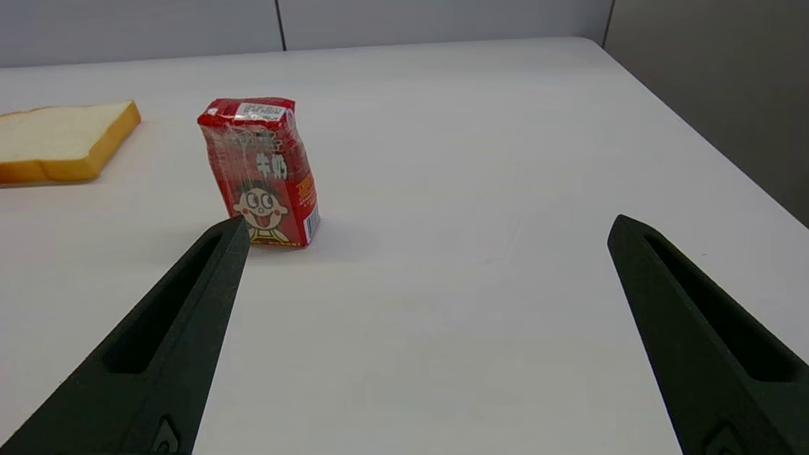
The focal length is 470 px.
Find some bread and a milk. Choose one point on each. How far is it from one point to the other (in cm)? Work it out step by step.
Bread: at (40, 141), depth ≈ 38.2 cm
Milk: at (259, 170), depth ≈ 25.5 cm
Difference across the image ≈ 21.9 cm
Depth difference = 38.2 − 25.5 = 12.7 cm
Distance = √(difference across the image² + depth difference²) = √(21.9² + 12.7²) = 25.3 cm
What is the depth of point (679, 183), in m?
0.323
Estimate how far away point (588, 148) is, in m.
0.368
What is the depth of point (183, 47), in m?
0.587
